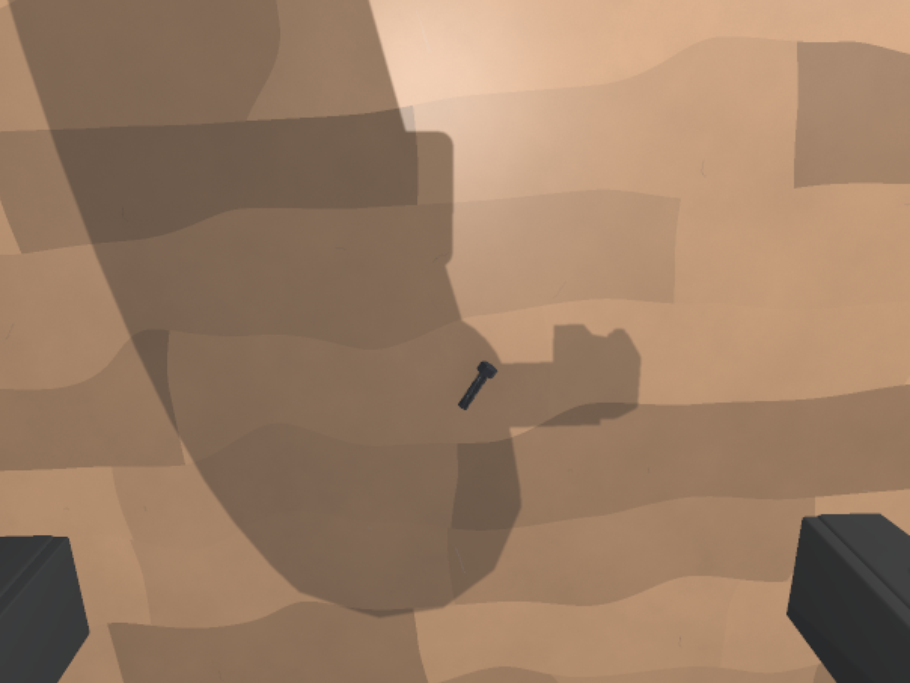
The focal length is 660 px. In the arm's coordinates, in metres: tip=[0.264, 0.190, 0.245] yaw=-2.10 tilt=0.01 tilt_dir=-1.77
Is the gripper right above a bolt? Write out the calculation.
Bolt: at (478, 383)
Where the gripper would land: (421, 252)
Offset right in the image ≈ 0.029 m
Offset up in the image ≈ -0.072 m
Image right, in the arm's axes = (cos(yaw), sin(yaw)) = (cos(-2.10), sin(-2.10)) = (-0.505, -0.863)
Image up, in the arm's axes = (-sin(yaw), cos(yaw)) = (0.863, -0.505)
Move = offset right × image right + offset up × image up = 0.029 × (-0.505, -0.863) + (-0.072) × (0.863, -0.505) = (-0.077, 0.011) m
New position = tip + move = (0.264, 0.190) + (-0.077, 0.011) = (0.187, 0.201) m
Length of the move = √((-0.077)² + 0.011²) = 0.078 m
Lined up (within 0.02 m)? 0.078 ≥ 0.02, so no
